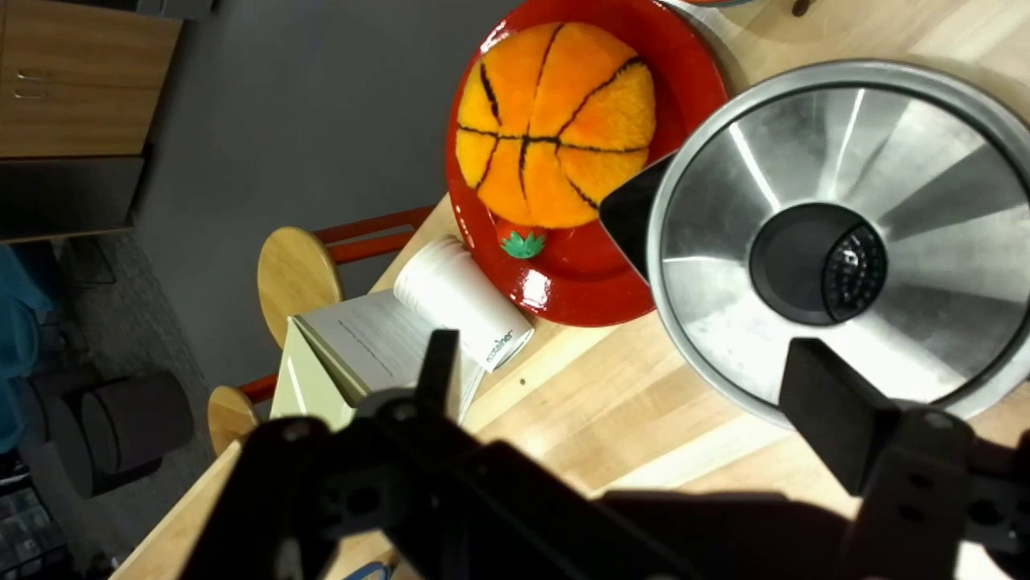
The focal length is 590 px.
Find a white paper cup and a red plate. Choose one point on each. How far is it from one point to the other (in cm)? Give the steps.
White paper cup: pixel (463, 302), depth: about 51.1 cm
Red plate: pixel (596, 302), depth: about 48.1 cm
Gap across the image: about 11.2 cm
Depth gap = 51.1 - 48.1 = 3.0 cm
Distance = sqrt(gap across the image^2 + depth gap^2) = sqrt(11.2^2 + 3.0^2) = 11.6 cm
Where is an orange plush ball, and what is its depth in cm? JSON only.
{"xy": [555, 121], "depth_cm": 37.3}
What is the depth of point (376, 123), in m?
2.14
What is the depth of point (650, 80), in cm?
39.3
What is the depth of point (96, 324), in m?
4.47
